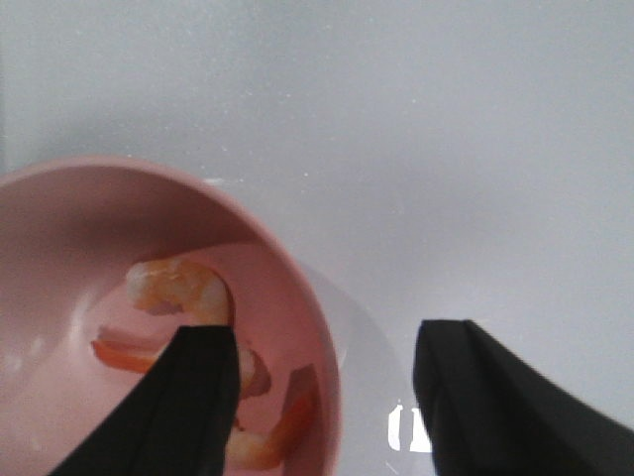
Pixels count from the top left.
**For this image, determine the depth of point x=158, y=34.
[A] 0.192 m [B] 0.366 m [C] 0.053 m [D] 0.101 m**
A

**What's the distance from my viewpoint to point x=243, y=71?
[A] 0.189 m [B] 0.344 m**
A

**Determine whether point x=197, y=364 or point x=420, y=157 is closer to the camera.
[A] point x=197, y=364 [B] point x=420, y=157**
A

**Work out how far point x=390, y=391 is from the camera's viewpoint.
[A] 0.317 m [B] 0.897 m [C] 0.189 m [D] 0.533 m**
C

